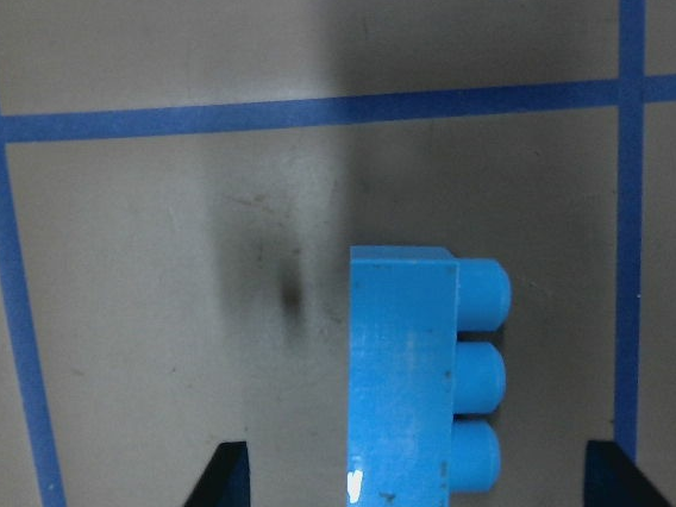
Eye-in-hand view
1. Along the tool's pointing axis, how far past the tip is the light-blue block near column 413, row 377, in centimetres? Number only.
3
